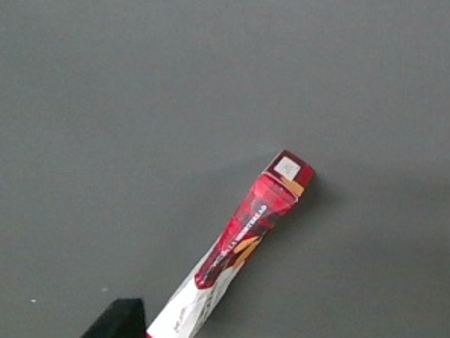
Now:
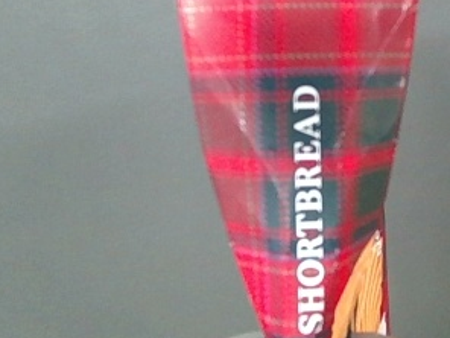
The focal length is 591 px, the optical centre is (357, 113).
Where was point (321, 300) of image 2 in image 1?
moved
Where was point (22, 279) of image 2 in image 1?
[140, 167]
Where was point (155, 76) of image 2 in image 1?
[296, 17]
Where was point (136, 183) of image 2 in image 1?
[257, 103]
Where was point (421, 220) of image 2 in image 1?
out of view
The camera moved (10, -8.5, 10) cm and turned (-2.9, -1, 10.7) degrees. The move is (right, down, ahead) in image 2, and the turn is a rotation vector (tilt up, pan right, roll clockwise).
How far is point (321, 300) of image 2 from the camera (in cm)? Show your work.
In image 1: it moved, so can't triangulate
Estimated depth ≈ 10.3 cm
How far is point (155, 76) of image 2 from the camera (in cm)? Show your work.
In image 1: (296, 17)
Lens distortion: small
Corrected for the turn = (296, 17) rotated by (2.9, 1, -10.7) degrees = (286, -1)
Disparity in x = 286 − 155 = 131 px
Pixels from centre = 286 − 357 = -71 px
Depth = (focal length × move right − pixels from centre × move ahead) ÷ disparity = (591 × 10 − (-71) × 10) ÷ 131 = (5910 − (-710)) ÷ 131 = 6620 ÷ 131 = 50.5 cm
